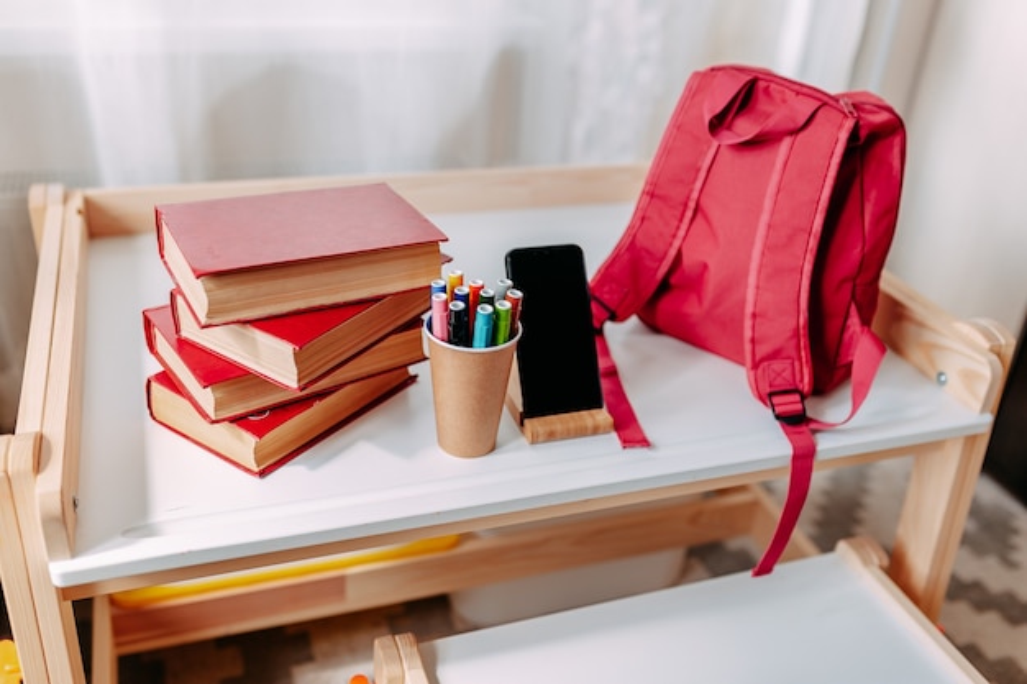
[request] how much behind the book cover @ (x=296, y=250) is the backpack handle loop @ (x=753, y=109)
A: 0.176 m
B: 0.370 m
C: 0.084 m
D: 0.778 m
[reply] A
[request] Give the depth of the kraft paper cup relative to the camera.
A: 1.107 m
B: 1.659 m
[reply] A
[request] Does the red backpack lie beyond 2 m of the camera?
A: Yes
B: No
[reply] B
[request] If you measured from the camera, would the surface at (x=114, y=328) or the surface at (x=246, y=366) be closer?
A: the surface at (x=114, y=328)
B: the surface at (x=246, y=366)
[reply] B
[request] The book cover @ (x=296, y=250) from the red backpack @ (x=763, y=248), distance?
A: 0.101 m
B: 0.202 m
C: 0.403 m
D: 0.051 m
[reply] C
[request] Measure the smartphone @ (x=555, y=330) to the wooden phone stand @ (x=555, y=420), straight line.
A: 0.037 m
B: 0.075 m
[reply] B
